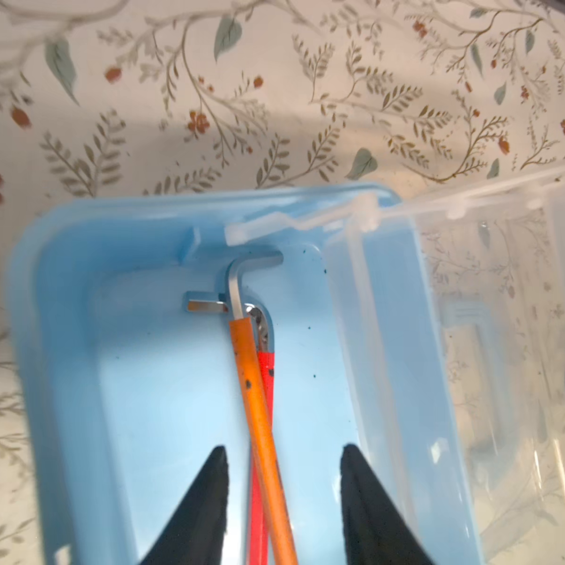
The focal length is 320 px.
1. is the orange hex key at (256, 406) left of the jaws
yep
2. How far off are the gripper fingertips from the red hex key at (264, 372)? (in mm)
83 millimetres away.
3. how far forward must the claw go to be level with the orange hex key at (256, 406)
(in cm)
Roughly 6 centimetres.
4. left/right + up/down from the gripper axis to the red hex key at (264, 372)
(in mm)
Aligning the claw with the red hex key at (264, 372) in the tool frame takes 9 millimetres to the left and 33 millimetres down.
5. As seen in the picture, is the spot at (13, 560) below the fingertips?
Yep.
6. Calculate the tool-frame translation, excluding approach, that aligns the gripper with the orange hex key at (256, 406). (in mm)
Go 12 millimetres to the left and 38 millimetres down.
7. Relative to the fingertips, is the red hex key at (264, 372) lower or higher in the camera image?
In the camera image, the red hex key at (264, 372) appears higher than the fingertips.
